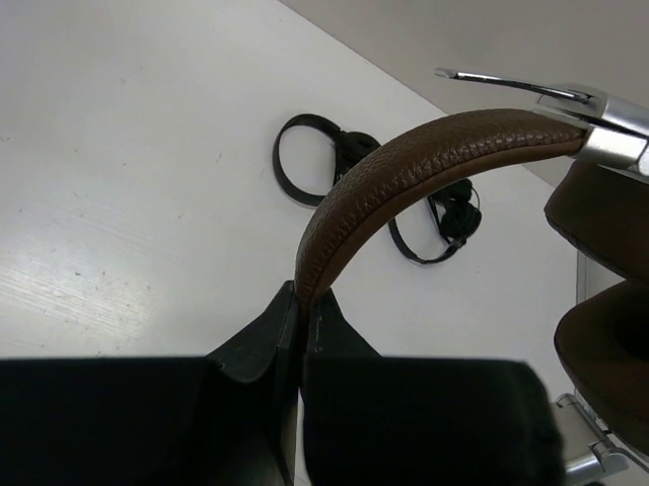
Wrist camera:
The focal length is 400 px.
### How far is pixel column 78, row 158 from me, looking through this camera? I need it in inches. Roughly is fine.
approx. 18 inches

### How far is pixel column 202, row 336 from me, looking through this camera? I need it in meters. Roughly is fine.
approx. 0.49 meters

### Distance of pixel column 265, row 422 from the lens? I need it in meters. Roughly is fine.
approx. 0.06 meters

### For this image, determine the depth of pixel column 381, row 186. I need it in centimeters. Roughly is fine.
approx. 10 centimeters

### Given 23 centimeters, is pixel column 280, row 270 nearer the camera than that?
no

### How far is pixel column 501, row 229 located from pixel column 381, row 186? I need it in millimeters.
approx. 771 millimeters

